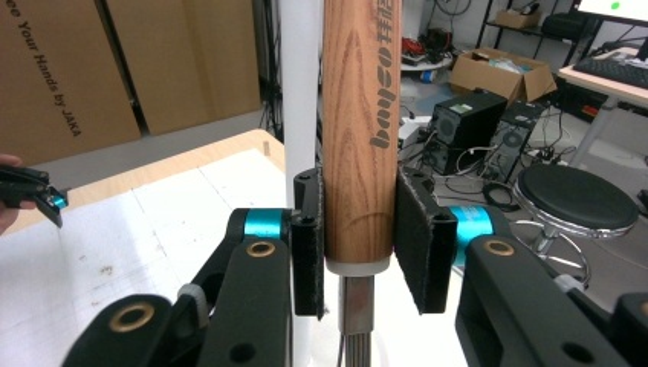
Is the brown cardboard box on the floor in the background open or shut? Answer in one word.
Open
How far does the camera sit from point (447, 74)?
2896 millimetres
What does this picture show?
A black gripper with blue bands holds a wood-patterned handle upright over a white tabletop, with a cluttered room of computers, cables, boxes and a stool behind it.
Estimate the real-world distance between point (447, 74) and the wooden handle @ (359, 130).
3146 millimetres
Check whether the distance from the camera to the wooden handle @ (359, 130) is below 40 millimetres.
no
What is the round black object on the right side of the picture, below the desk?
It is a stool with a round black seat and a metal base.
Need the camera-distance difference: point (233, 31) minus point (304, 321).
1570 millimetres
